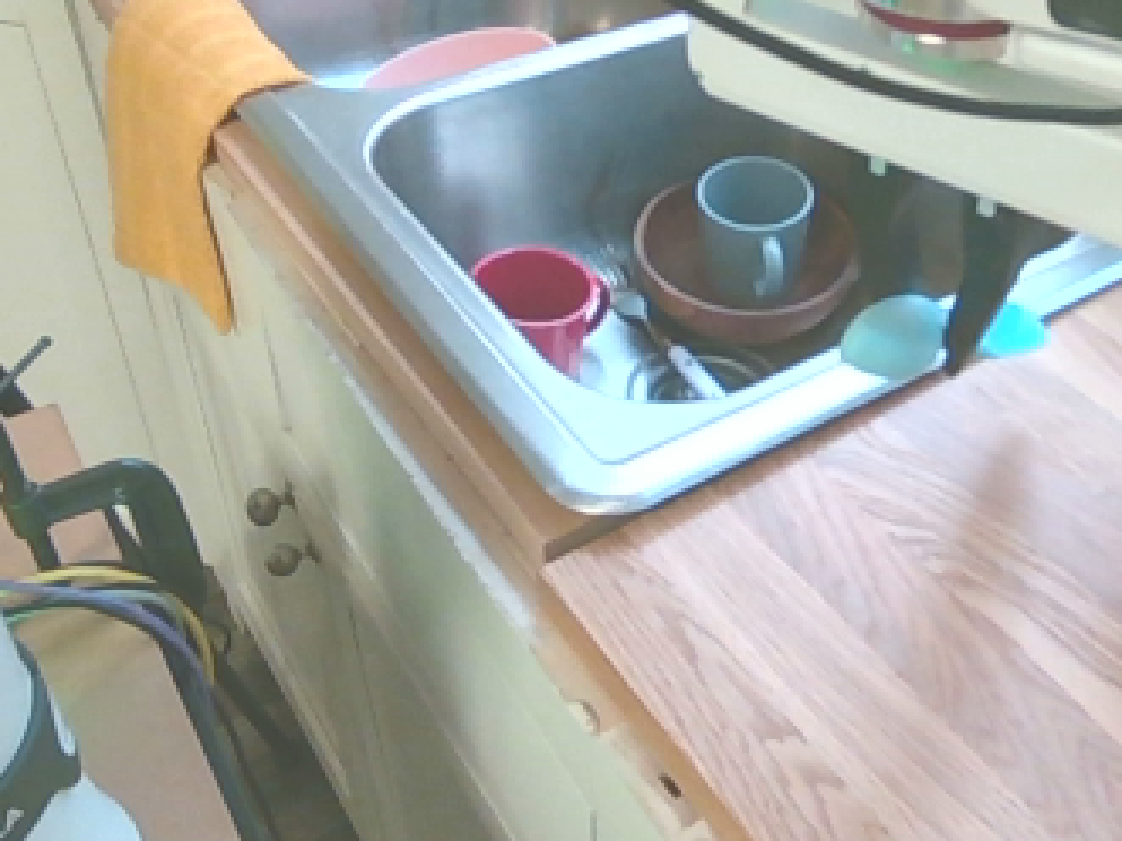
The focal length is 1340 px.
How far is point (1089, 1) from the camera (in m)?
0.354
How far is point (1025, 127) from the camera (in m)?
0.410
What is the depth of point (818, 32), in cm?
44.5
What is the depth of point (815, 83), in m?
0.459
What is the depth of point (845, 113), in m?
0.457
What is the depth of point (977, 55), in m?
0.410
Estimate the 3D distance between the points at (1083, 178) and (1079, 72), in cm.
3.5
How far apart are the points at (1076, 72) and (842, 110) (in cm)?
8.9
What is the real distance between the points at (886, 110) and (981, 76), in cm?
3.9
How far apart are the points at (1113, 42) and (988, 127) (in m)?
0.062
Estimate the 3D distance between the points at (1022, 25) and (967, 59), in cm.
3.5
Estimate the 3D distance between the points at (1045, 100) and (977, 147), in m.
0.031
